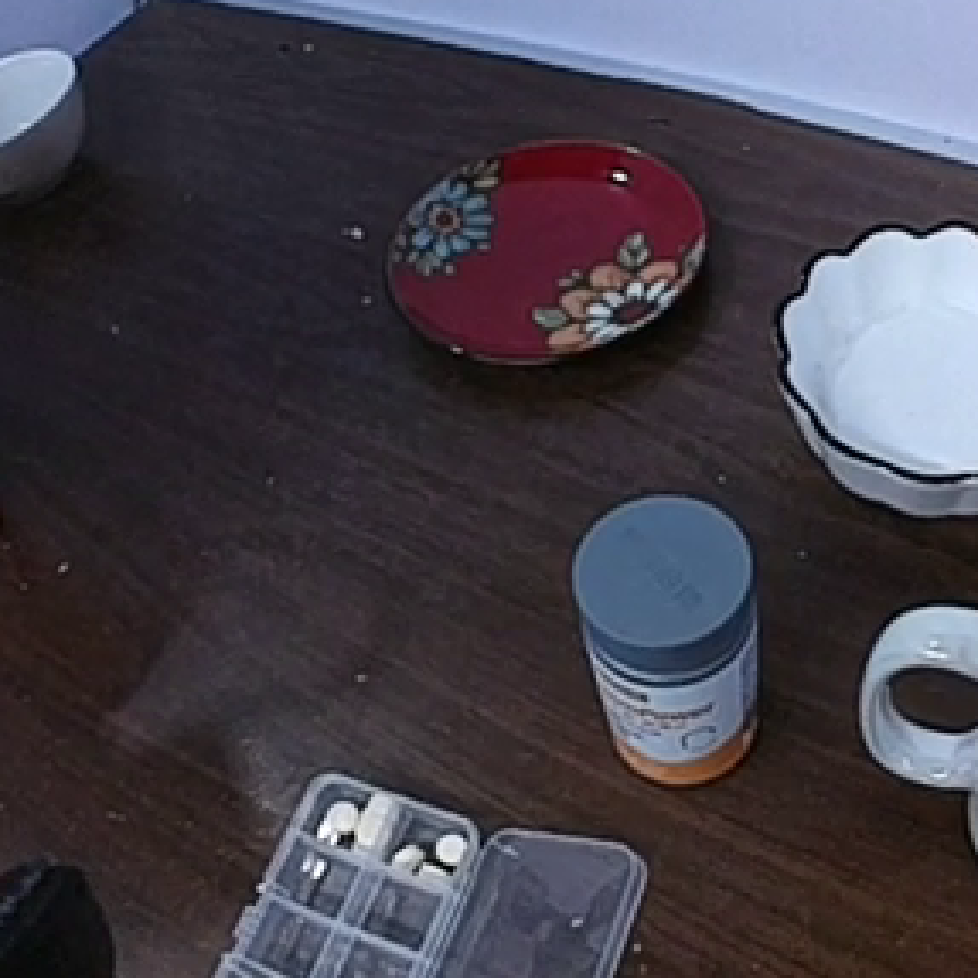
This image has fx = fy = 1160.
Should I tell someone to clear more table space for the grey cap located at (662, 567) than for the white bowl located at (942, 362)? no
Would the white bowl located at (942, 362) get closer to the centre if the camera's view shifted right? yes
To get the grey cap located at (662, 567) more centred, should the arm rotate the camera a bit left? no
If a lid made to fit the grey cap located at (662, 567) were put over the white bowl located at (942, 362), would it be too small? yes
